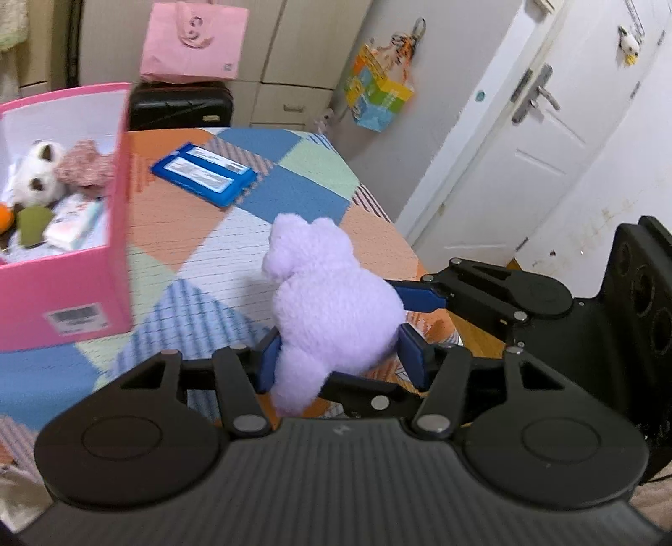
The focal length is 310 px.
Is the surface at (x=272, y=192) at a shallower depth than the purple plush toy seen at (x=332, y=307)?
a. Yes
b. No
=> b
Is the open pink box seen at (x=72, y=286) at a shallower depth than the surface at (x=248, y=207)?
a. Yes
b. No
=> a
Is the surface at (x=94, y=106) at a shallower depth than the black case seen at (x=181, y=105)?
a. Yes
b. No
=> a
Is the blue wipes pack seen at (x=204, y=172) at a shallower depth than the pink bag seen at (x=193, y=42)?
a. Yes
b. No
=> a
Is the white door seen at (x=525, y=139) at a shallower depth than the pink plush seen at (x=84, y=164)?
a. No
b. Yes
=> a
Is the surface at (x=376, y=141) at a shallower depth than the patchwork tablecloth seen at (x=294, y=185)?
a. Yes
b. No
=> b
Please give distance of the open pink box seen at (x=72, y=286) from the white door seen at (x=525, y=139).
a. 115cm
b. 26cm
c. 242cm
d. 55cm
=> a
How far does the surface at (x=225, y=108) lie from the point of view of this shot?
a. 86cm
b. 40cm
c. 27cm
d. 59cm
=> a
